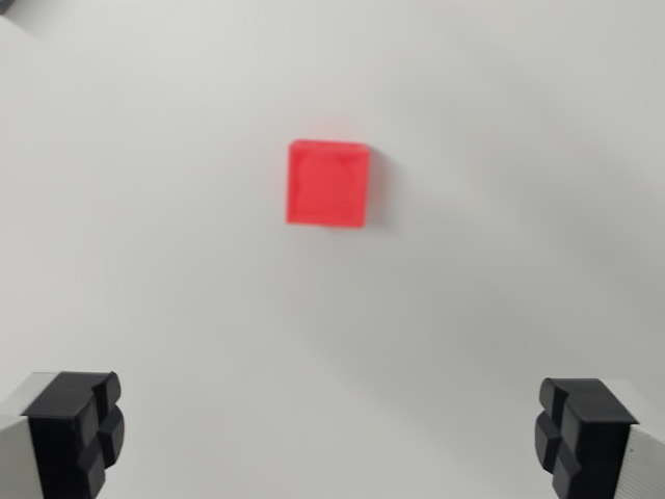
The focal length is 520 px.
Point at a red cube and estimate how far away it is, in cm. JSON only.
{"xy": [328, 172], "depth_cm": 35.6}
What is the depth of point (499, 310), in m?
0.441
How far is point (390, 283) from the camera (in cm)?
43.4
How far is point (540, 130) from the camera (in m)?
0.403
